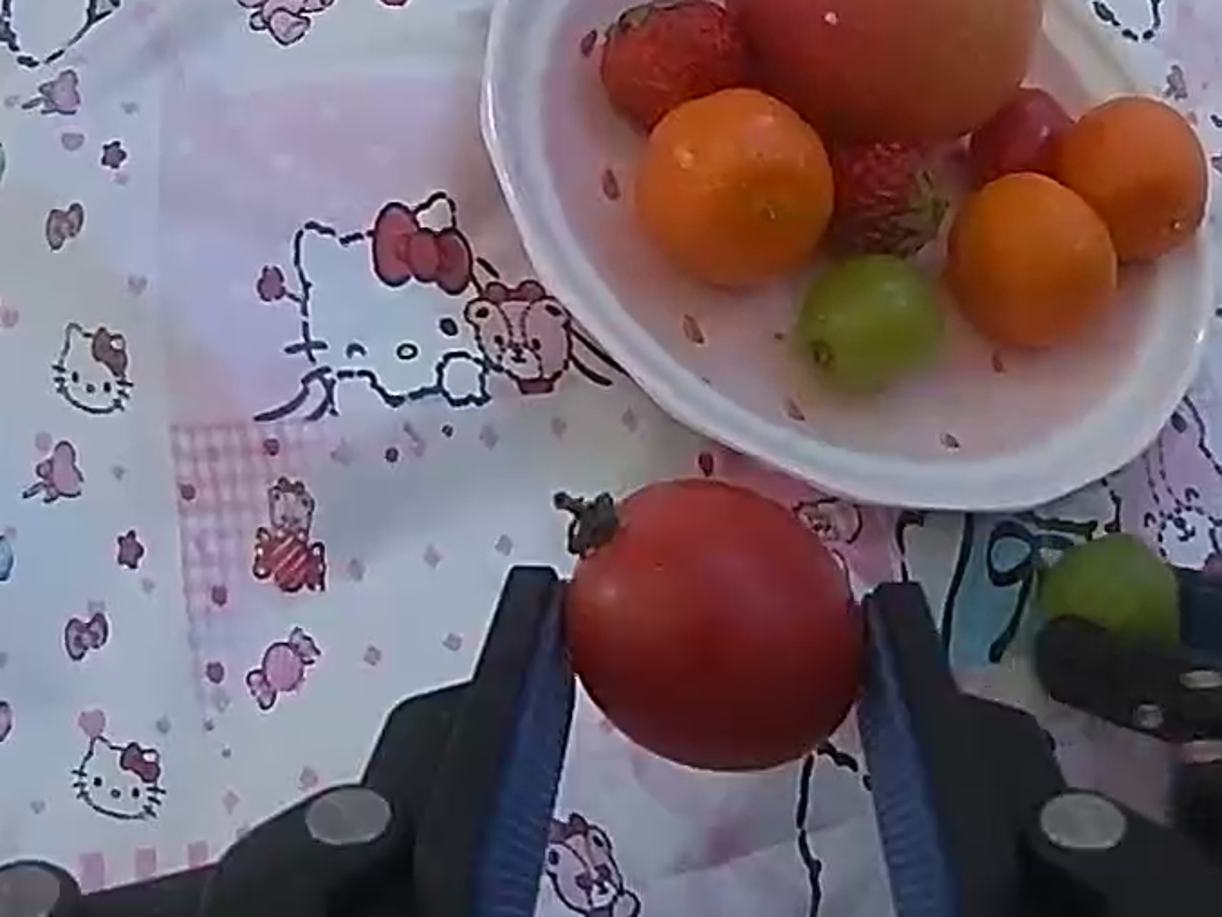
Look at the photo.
**Should the white plate near (558, 253) go down or up in the frame in order to reach the red tomato near (713, 650)?**
Down

**Which way does the red tomato near (713, 650) need to move relative to the camera to reach the white plate near (558, 253), farther or closer?**
Farther

**Is the red tomato near (713, 650) more than 4.4cm wide? (Y/N)**
N

